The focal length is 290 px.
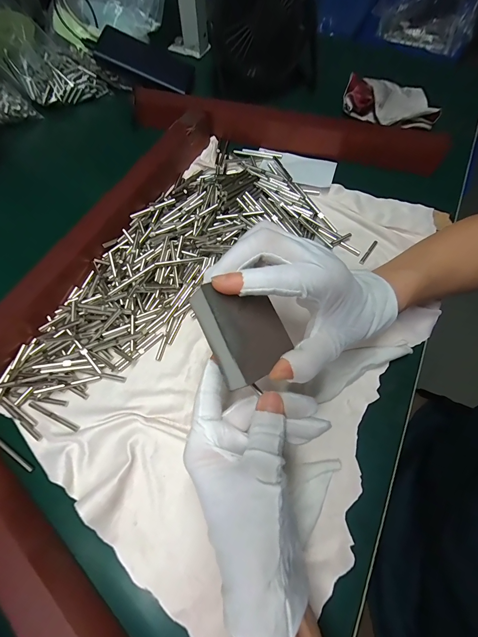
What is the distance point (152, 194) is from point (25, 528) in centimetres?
33.5

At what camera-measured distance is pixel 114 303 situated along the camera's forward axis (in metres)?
0.286

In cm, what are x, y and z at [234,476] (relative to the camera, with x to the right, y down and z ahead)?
(-0.3, 8.9, 16.2)

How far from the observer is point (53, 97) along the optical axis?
403mm

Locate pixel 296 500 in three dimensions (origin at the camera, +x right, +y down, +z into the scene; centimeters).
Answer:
(4.6, 14.5, 23.0)

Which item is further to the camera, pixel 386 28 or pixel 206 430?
pixel 386 28

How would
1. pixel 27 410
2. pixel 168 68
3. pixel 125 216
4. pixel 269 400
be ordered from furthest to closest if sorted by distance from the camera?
pixel 168 68 → pixel 125 216 → pixel 27 410 → pixel 269 400

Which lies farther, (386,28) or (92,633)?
(386,28)

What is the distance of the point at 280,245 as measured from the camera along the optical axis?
185 millimetres

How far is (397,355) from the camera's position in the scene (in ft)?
0.874

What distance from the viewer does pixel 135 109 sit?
1.260 feet

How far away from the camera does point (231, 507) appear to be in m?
0.157

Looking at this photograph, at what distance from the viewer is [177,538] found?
22.7cm

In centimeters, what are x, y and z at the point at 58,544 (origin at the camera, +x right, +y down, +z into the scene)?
(-13.9, 17.4, 22.2)

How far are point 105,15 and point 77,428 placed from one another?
558 millimetres

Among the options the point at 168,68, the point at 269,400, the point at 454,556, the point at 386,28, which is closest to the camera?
the point at 269,400

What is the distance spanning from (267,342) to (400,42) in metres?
1.417

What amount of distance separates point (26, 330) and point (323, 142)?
0.400 metres

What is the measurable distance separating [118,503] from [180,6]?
0.630 meters

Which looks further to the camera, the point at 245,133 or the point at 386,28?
the point at 386,28

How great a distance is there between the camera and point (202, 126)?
14.40 inches

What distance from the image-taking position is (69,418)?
0.857 feet

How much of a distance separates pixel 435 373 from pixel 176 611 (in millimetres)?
630
